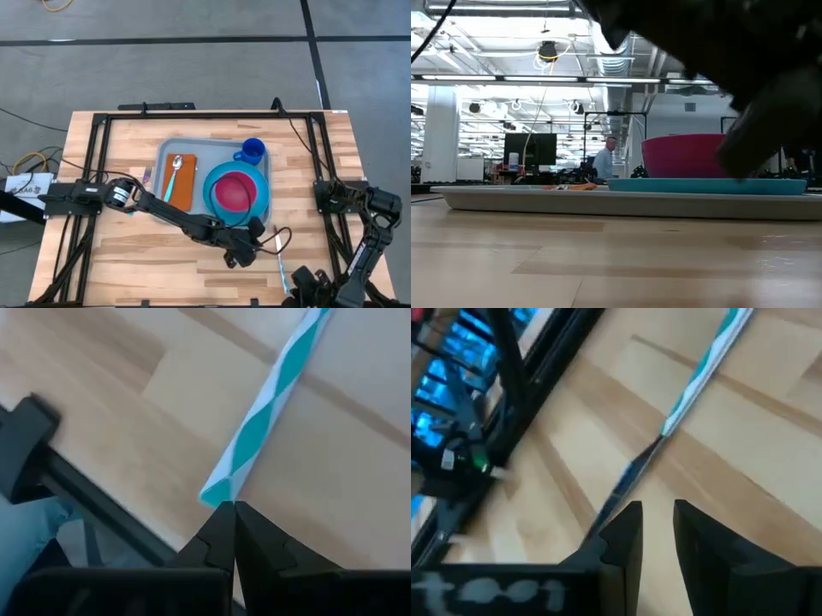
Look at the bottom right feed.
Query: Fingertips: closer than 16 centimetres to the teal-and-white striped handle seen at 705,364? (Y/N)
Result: Y
